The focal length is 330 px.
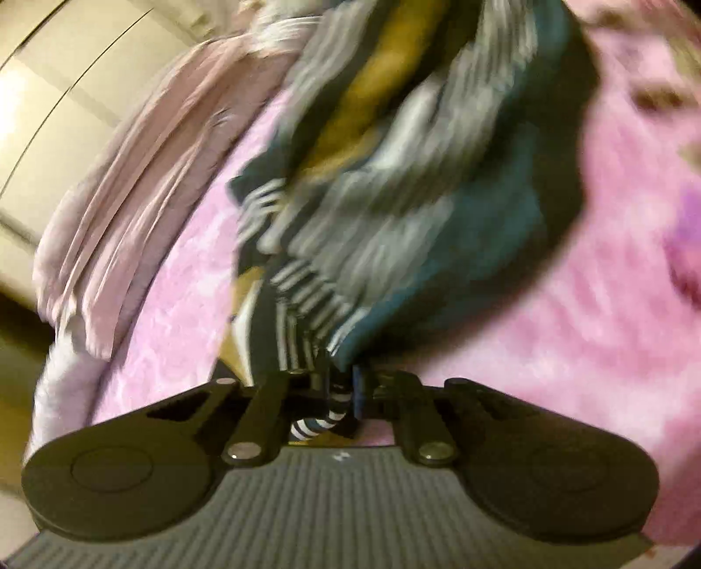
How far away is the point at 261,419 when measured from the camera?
7.4 cm

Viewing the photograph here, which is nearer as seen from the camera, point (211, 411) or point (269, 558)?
point (269, 558)

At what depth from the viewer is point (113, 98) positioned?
4.678 feet

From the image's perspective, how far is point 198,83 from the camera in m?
0.554

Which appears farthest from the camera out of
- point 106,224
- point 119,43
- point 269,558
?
point 119,43

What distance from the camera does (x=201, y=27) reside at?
1.546 m

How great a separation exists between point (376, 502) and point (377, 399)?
0.047 m

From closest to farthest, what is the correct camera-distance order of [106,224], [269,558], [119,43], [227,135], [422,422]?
[269,558]
[422,422]
[106,224]
[227,135]
[119,43]

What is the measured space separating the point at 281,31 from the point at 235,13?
3.732 ft

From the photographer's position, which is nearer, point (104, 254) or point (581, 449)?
point (581, 449)

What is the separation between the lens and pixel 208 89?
570mm

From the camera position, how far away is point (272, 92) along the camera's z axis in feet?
2.174

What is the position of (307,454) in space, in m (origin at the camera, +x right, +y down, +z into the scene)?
(-0.006, 0.036, 0.061)

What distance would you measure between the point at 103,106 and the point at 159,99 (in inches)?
61.59

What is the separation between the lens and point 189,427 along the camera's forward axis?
65mm

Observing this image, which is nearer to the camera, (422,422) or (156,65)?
(422,422)

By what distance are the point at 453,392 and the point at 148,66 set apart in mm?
2334

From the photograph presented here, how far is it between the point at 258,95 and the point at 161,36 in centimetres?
174.2

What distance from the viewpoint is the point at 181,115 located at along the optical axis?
553mm

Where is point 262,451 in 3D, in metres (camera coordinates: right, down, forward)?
(-0.016, 0.035, 0.060)

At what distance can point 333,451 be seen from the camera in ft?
0.204

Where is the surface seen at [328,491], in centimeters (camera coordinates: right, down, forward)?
(-0.2, 3.8, 5.0)

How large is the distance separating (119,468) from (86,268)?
60.7 cm
